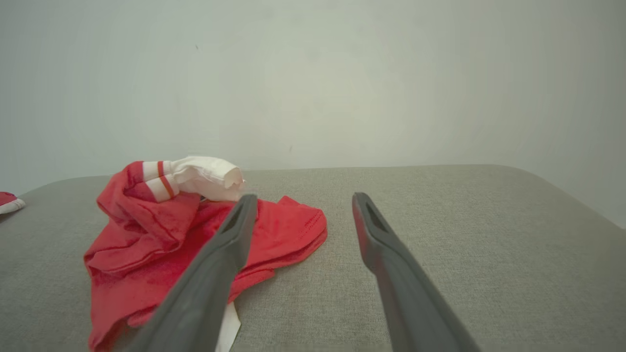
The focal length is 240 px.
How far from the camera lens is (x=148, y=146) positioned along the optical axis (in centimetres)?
64.9

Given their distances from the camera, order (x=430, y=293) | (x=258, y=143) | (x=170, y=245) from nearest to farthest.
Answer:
(x=430, y=293) < (x=170, y=245) < (x=258, y=143)

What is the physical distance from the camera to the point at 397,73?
20.14 inches

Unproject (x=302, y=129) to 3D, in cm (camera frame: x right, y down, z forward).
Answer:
(-3.0, -16.5, 59.2)

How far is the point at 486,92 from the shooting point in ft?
1.668

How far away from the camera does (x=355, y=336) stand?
17.9 centimetres

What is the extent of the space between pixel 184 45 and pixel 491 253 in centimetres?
68.6

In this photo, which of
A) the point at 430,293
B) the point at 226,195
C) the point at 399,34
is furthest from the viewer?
the point at 399,34

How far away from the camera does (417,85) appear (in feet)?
1.704

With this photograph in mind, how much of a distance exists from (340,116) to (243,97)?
0.239 metres

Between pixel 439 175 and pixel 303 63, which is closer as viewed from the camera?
pixel 439 175

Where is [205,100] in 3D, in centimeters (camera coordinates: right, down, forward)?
(-27.1, -23.4, 58.0)

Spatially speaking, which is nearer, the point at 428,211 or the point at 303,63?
the point at 428,211

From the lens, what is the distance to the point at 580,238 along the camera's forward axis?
25.0 cm

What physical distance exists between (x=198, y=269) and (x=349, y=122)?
554 millimetres

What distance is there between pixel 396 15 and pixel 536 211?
42.9cm

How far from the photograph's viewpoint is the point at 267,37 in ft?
1.648

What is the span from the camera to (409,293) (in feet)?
0.209

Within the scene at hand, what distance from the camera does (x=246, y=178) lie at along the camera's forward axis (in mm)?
437

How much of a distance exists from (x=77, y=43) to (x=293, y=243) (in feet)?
2.493

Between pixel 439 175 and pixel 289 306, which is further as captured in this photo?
pixel 439 175

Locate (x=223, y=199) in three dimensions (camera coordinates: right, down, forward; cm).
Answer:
(-9.3, 0.4, 24.0)

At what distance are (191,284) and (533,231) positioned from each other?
34.8cm
